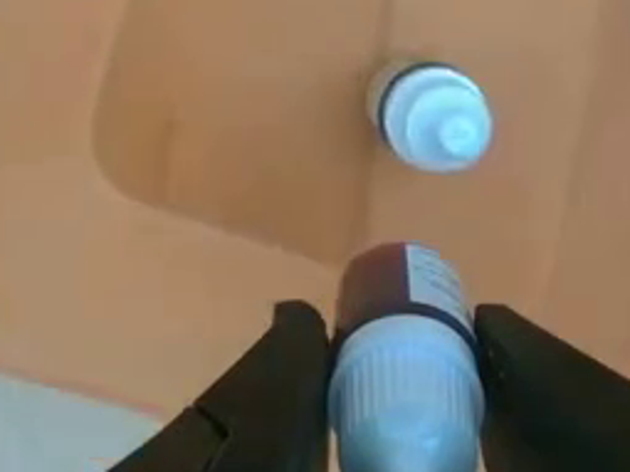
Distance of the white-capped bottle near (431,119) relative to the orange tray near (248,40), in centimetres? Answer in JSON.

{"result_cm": 5.1}

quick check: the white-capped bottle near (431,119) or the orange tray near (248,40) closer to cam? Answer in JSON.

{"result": "white-capped bottle"}

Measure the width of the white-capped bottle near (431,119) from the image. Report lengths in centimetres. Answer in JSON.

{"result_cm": 1.9}

